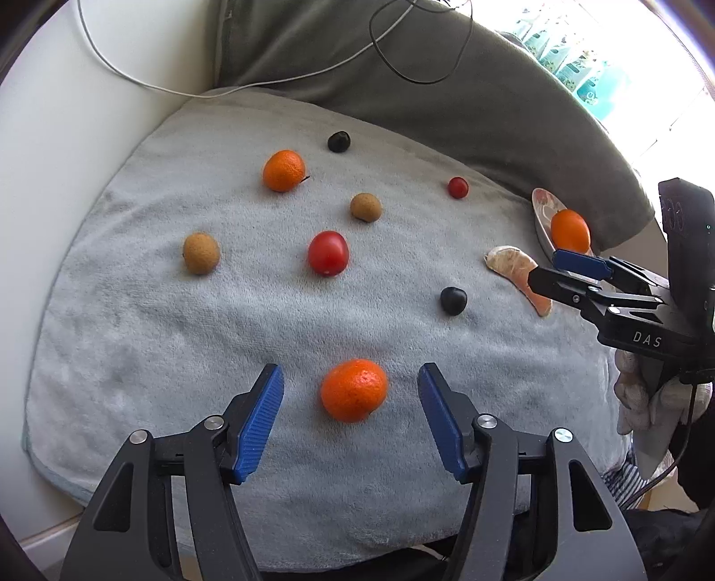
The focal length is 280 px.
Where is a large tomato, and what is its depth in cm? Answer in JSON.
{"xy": [327, 253], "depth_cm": 18.7}
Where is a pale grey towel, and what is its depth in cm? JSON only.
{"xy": [134, 340], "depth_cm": 13.9}
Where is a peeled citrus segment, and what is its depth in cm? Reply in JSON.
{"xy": [514, 268], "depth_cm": 26.2}
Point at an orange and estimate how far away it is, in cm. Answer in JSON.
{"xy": [570, 231], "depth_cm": 29.5}
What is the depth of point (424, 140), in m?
0.341
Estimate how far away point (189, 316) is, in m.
0.159
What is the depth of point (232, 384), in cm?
15.3
